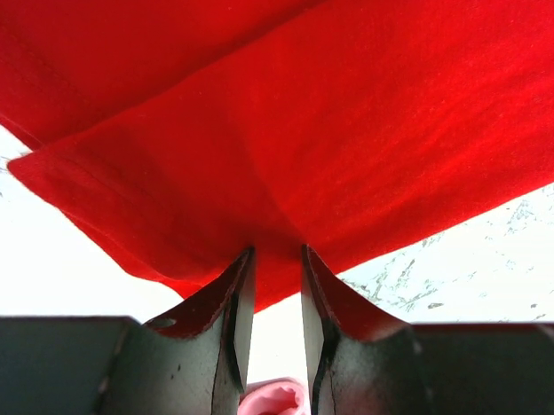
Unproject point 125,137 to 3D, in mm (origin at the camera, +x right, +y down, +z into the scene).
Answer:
(-46, -22, 107)

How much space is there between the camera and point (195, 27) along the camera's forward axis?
9.0 centimetres

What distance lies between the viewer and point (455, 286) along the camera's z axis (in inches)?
7.90

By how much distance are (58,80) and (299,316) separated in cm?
15.6

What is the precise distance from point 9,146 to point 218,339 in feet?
0.291

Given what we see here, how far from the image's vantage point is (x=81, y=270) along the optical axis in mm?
143

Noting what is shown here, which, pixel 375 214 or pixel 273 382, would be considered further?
pixel 273 382

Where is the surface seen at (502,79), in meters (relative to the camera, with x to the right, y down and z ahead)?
(0.075, -0.043, 0.115)

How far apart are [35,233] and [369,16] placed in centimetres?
13.3

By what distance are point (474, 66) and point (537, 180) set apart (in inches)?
2.67

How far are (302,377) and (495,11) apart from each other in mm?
239

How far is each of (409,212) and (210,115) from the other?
3.62 inches

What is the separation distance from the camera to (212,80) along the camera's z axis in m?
0.099

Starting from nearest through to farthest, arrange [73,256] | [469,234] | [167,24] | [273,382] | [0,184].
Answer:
1. [167,24]
2. [0,184]
3. [73,256]
4. [469,234]
5. [273,382]

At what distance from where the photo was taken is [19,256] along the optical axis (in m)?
0.133

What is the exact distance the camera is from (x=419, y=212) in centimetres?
14.8

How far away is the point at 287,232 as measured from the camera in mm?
142

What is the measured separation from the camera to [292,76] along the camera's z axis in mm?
102

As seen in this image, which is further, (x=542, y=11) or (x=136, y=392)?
(x=542, y=11)

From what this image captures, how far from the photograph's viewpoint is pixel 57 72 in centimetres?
9.3

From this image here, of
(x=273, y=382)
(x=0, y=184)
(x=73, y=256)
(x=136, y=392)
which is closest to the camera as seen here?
(x=136, y=392)

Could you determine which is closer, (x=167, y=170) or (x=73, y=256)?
(x=167, y=170)

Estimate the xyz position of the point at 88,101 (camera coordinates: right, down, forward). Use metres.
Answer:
(-0.053, -0.030, 0.099)
